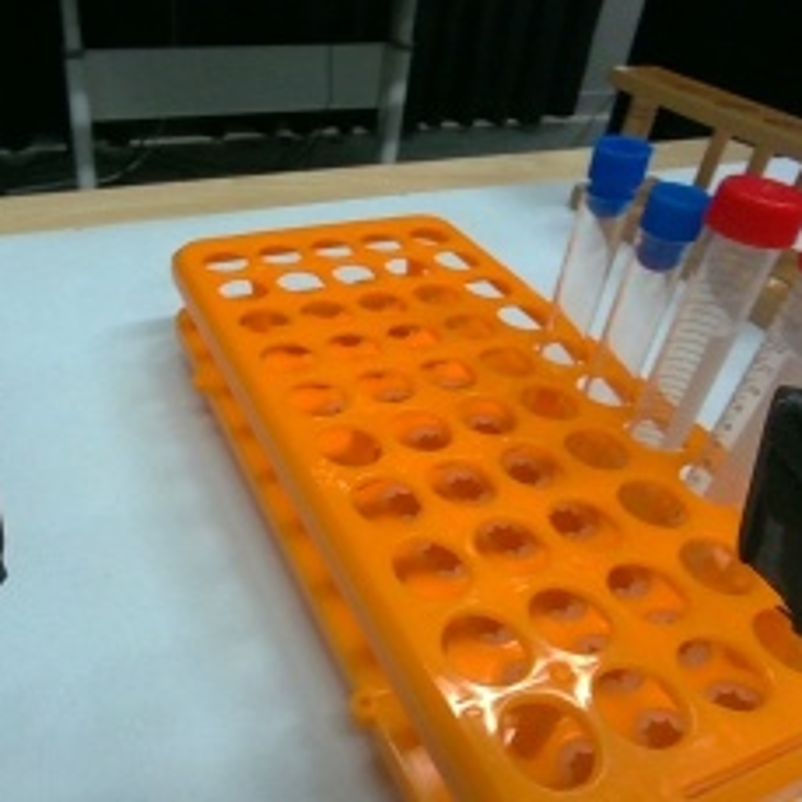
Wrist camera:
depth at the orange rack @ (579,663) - 16 cm
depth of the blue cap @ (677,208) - 19 cm
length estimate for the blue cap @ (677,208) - 2 cm
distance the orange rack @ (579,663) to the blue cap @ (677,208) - 11 cm
